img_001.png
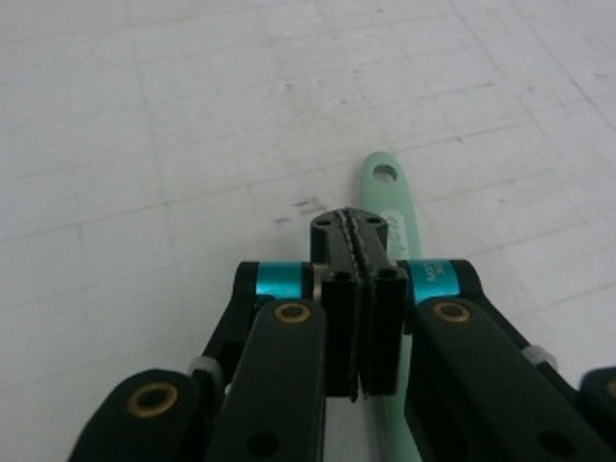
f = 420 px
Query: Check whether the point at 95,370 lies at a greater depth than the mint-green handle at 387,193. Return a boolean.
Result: False
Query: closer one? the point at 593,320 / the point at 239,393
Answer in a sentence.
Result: Checking the point at 593,320 against the point at 239,393, the one with less depth is the point at 239,393.
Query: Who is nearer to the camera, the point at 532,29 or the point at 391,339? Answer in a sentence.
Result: For the point at 532,29 versus the point at 391,339, closer to the camera is the point at 391,339.
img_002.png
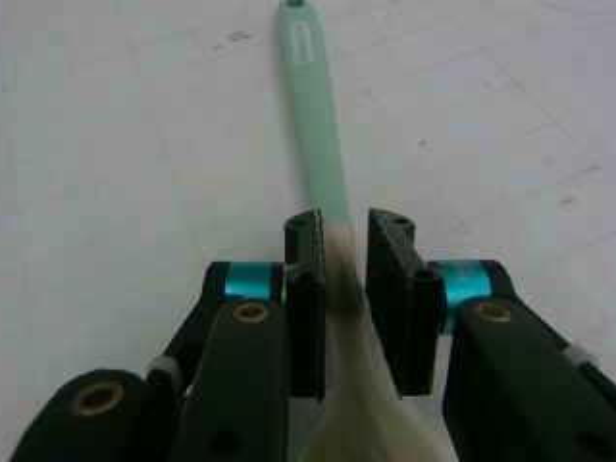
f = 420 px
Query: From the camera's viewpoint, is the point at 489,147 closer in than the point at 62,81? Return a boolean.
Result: True
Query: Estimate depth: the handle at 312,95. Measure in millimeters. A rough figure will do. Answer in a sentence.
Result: The camera is separated from the handle at 312,95 by 142 mm.
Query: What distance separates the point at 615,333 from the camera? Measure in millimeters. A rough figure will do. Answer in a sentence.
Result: Seen from the camera, the point at 615,333 lies at a depth of 102 mm.
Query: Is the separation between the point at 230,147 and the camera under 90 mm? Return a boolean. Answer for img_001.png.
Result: False
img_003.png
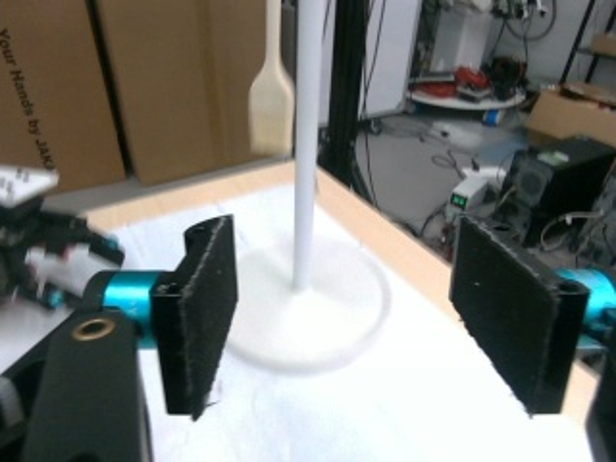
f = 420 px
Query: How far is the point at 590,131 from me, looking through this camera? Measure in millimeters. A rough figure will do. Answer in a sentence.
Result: Measured from the camera, the point at 590,131 is 2152 mm away.
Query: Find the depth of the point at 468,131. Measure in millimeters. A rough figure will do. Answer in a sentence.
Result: Judging by eye, the point at 468,131 is 2576 mm from the camera.
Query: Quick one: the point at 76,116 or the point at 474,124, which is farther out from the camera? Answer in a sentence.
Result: Depth comparison of the point at 474,124 and the point at 76,116: the farther is the point at 474,124.
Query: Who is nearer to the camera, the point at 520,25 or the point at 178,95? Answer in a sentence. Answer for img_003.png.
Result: Between the point at 520,25 and the point at 178,95, the one more in the foreground is the point at 178,95.
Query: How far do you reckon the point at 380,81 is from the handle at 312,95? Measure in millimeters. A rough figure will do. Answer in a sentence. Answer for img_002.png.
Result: Measured point to point, the point at 380,81 and the handle at 312,95 are 25 mm apart.
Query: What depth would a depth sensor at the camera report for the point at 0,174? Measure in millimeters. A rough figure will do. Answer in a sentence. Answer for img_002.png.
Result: The point at 0,174 appears at a camera distance of 133 mm.
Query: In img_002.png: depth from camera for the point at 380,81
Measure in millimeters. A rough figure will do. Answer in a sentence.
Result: The point at 380,81 has a depth from the camera of 146 mm.
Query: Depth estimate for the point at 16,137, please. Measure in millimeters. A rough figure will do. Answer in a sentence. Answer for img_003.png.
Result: The point at 16,137 lies at roughly 1588 mm from the camera.
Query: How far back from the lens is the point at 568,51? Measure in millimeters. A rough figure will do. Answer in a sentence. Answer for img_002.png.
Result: The point at 568,51 appears at a camera distance of 151 mm.
